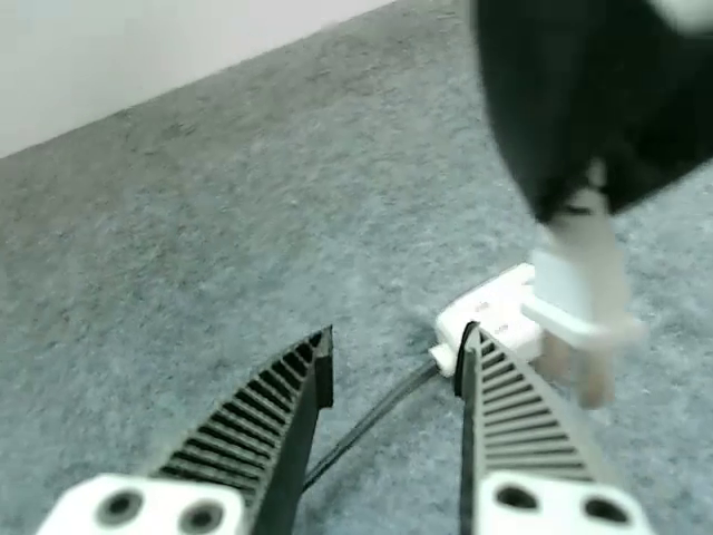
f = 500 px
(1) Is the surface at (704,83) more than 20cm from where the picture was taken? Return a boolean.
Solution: False
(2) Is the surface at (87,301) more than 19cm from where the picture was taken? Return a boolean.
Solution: True
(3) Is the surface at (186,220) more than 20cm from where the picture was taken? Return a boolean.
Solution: True
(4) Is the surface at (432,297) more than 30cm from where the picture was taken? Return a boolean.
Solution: False
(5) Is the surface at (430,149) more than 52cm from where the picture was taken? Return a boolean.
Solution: False
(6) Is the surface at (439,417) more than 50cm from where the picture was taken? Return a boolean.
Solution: False
